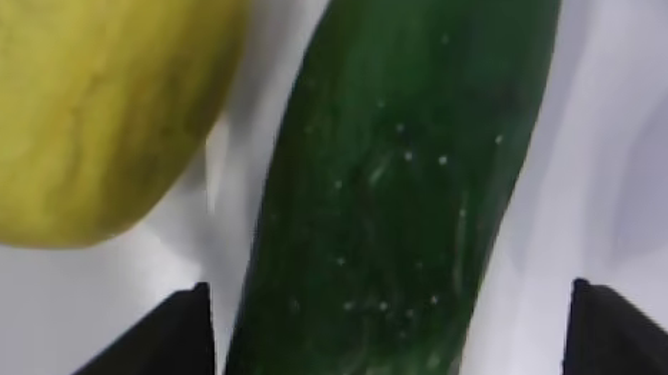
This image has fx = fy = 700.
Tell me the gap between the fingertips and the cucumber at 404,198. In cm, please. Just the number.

3.0

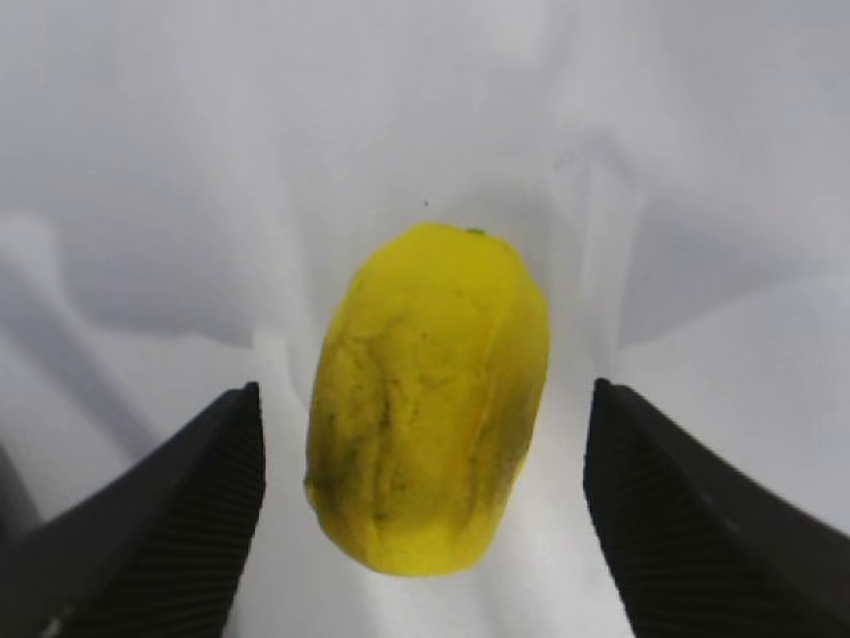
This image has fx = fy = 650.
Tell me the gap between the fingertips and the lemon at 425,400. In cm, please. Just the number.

1.7

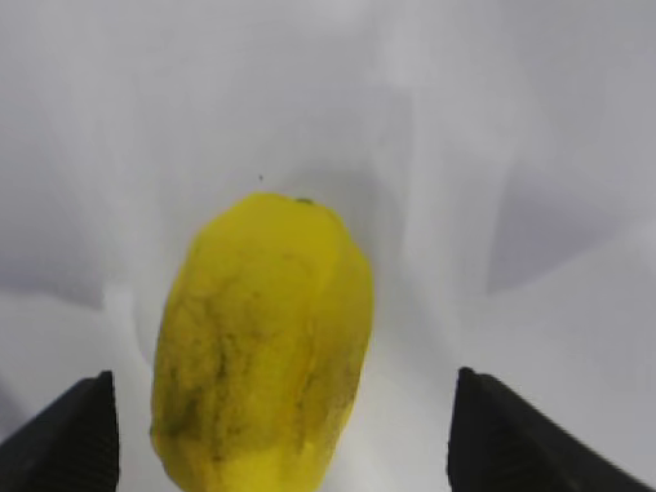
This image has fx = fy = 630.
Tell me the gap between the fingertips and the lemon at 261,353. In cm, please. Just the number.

1.6

